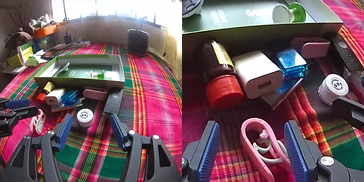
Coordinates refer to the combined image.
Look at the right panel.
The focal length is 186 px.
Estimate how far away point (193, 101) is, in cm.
15.2
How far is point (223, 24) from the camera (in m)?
0.22
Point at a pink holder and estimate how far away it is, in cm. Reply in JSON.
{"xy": [312, 46], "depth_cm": 19.0}
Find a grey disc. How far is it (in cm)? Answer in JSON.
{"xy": [191, 4], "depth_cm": 20.6}
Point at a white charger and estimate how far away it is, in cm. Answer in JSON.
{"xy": [260, 73], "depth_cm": 14.2}
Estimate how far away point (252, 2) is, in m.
0.26
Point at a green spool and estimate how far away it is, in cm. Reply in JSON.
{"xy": [288, 13], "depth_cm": 20.8}
